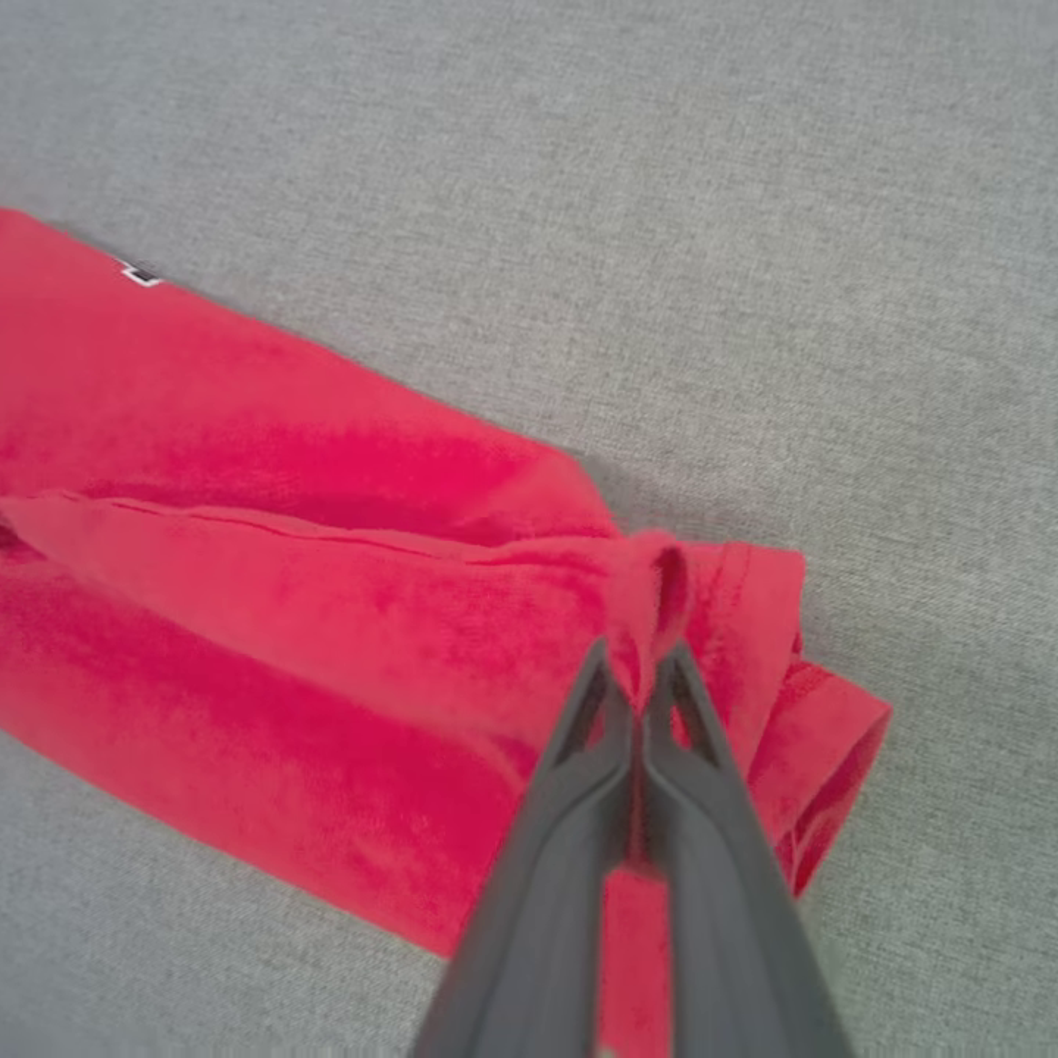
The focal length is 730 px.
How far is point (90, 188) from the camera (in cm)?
23.9
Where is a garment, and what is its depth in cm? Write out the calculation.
Location: (63, 494)
Edge pixels: (105, 789), (320, 348)
Size in pixels = sqrt((320 - 105)^2 + (789 - 348)^2) = 491 px
Actual size ≈ 13.0 cm
Depth = focal length * actual size / size in pixels = 730 * 13.0 / 491 = 19.3 cm
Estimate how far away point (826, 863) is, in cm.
17.0
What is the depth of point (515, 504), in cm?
17.5
